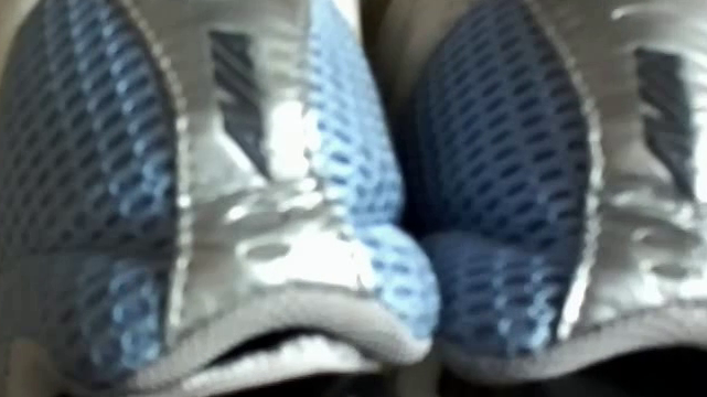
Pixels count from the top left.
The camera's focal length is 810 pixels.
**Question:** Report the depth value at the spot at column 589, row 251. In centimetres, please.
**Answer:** approx. 10.7 centimetres

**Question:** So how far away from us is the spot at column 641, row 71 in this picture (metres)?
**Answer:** approx. 0.118 metres

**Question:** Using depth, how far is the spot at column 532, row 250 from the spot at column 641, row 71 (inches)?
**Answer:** approx. 1.2 inches

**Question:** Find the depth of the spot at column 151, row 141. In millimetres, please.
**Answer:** approx. 96 millimetres

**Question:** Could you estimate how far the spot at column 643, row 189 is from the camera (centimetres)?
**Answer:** approx. 11.0 centimetres

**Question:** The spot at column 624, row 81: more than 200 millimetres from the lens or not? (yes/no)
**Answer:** no

